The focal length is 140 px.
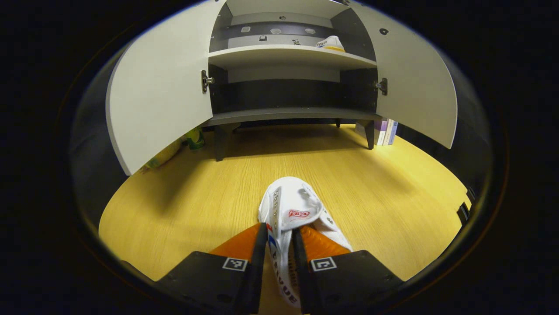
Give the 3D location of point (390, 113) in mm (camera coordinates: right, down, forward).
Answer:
(291, -134, 261)

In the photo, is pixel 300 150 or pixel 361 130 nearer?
pixel 300 150

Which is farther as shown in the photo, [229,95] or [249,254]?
[229,95]

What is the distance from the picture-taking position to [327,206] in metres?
0.211

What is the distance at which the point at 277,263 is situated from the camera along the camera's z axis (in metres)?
0.102

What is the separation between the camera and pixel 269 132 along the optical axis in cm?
53.0

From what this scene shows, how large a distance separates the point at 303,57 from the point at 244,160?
1.252 feet

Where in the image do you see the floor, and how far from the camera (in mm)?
[174, 205], 209 mm

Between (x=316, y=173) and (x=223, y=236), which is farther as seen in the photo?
(x=316, y=173)

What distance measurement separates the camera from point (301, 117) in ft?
0.991

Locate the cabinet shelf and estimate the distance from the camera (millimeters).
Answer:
(270, 54), 277 millimeters

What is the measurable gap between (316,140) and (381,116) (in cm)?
23.3

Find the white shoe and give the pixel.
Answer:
[292,210]

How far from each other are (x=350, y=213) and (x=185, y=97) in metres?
0.349

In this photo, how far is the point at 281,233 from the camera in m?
0.126

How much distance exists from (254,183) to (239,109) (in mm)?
263

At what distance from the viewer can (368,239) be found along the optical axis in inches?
5.57

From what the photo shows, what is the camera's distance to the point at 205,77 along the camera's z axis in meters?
0.220

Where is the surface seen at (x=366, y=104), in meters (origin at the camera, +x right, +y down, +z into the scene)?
(0.285, -0.198, 0.358)

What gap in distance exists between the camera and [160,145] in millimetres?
128
